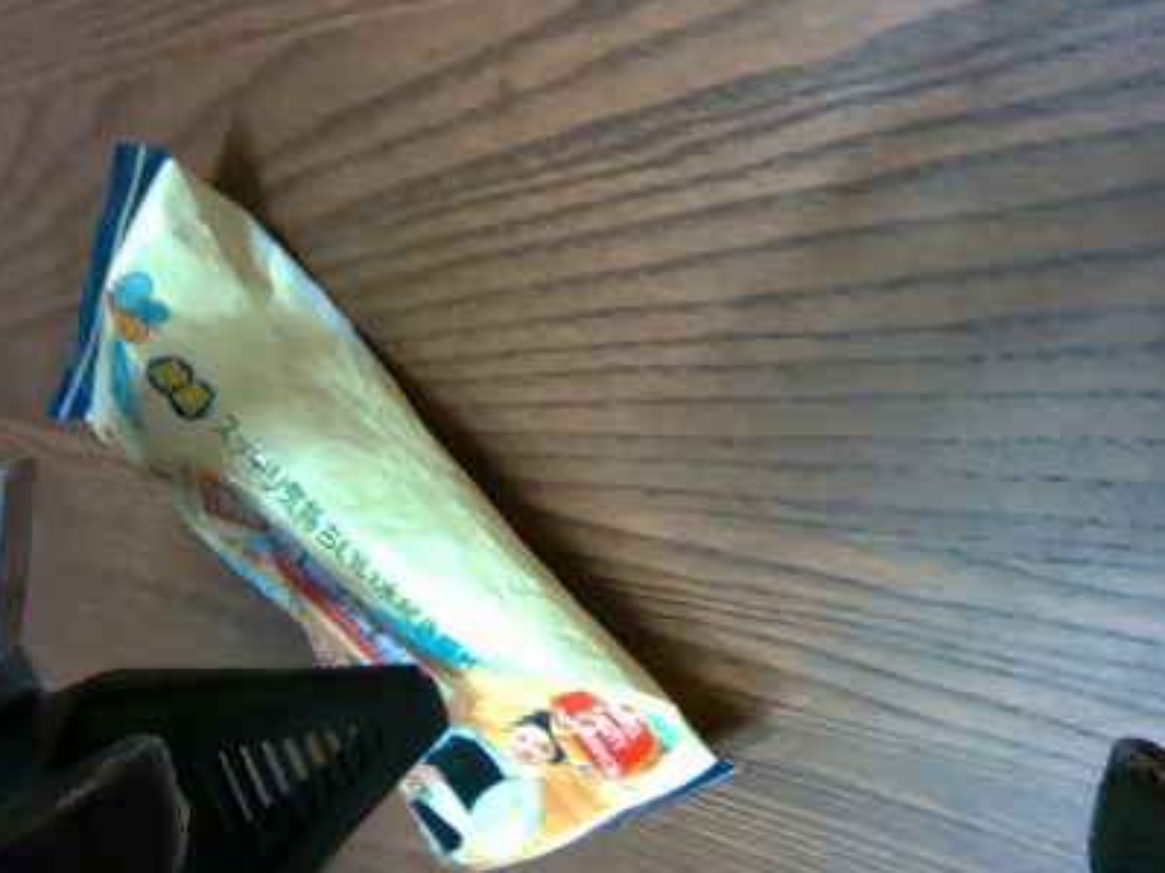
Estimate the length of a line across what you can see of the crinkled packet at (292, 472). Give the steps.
Physical size ≈ 20.6 cm
Edge pixels: (96, 249), (601, 824)
Apparent size = √((601 - 96)² + (824 - 249)²) = 765 px
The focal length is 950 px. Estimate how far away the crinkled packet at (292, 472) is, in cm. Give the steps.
Depth = focal length × physical size / apparent size = 950 × 20.6 / 765 = 25.6 cm
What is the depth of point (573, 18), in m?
0.190
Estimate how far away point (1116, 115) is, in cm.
14.7
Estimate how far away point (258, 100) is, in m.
0.248
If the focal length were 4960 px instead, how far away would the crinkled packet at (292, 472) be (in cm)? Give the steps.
Depth = focal length × physical size / apparent size = 4960 × 20.6 / 765 = 133.6 cm
